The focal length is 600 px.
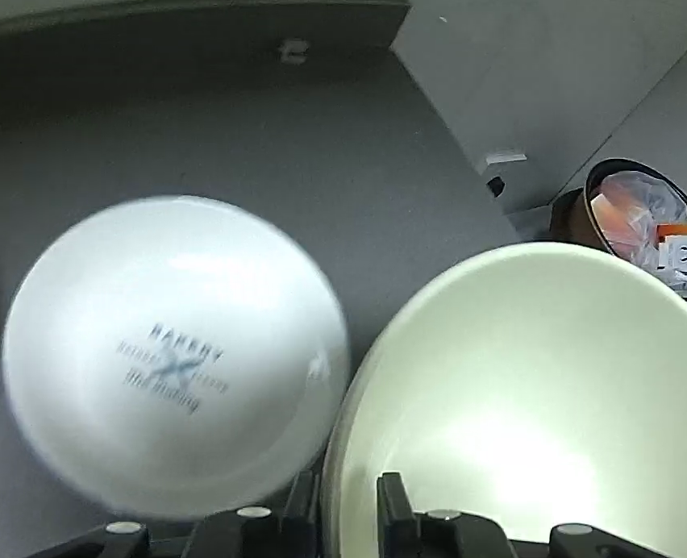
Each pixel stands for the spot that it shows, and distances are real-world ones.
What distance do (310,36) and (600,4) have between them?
0.340m

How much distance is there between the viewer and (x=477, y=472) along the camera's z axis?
191 mm

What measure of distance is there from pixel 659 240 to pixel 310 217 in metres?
0.471

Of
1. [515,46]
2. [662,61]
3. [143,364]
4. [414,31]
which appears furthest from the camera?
[662,61]

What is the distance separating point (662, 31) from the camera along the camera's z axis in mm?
656

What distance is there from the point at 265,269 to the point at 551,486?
0.185 m

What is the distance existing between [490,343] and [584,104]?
2.234ft

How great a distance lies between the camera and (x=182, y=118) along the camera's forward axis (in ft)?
1.263

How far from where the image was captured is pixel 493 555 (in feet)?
0.273

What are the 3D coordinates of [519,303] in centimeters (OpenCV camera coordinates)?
(5.2, 0.7, 17.8)

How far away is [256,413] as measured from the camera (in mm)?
295

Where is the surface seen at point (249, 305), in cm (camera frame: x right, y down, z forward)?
(-4.9, 1.3, 31.7)

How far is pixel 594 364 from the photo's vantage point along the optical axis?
7.27 inches

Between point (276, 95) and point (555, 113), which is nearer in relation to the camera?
point (276, 95)

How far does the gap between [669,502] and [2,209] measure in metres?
0.355

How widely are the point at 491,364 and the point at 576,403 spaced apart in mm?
35

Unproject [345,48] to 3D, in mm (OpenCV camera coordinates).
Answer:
(0, -186, 471)

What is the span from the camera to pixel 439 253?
0.394 meters

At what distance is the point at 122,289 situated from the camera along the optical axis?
0.985 ft

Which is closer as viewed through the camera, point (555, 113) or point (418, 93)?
point (418, 93)

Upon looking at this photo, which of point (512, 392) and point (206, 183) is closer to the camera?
point (512, 392)

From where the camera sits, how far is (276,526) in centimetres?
10.2

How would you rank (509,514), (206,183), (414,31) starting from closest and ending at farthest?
(509,514) → (206,183) → (414,31)
